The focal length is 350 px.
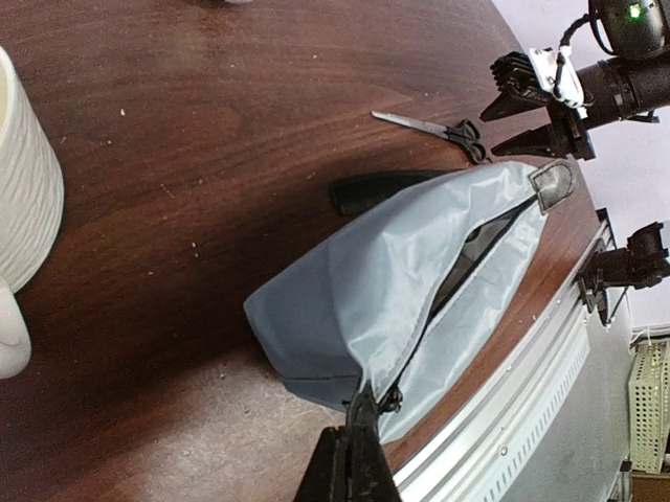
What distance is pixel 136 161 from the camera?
17.0cm

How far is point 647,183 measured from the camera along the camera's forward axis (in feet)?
1.753

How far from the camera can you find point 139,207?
0.168 meters

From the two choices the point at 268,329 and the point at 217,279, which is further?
the point at 217,279

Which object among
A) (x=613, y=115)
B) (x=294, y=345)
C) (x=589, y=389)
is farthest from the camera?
(x=589, y=389)

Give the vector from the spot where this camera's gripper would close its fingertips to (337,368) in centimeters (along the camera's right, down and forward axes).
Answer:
(-0.3, -1.6, 2.4)

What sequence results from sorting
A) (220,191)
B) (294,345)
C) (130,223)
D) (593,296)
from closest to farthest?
(294,345)
(130,223)
(220,191)
(593,296)

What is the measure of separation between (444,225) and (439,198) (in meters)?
0.015

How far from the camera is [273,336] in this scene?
0.142 m

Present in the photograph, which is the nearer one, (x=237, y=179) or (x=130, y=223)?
(x=130, y=223)

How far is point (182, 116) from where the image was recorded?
189 millimetres

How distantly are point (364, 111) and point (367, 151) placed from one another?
3.9 cm

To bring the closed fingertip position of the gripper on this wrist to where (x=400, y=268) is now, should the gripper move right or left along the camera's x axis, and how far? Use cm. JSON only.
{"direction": "right", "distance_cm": 2.1}

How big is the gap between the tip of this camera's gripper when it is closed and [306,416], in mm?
114

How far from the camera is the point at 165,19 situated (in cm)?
19.0

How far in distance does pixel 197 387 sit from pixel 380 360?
10.9cm

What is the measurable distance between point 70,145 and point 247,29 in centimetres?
15.9

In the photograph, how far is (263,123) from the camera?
21.9 centimetres

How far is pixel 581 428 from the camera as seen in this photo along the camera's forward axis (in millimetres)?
397

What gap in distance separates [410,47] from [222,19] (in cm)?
21.3

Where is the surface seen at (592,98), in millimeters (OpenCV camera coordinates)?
(217, -142, 234)

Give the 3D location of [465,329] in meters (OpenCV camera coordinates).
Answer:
(0.059, 0.033, 0.163)

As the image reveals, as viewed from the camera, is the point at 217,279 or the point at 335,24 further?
the point at 335,24

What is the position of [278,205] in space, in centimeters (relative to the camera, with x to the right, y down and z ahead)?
(-4.1, -3.5, 21.5)

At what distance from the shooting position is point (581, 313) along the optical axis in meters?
0.444

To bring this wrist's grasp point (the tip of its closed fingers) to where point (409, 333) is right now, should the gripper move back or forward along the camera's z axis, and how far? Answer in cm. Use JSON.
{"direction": "forward", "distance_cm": 3.5}

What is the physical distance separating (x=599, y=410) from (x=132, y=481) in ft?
2.080
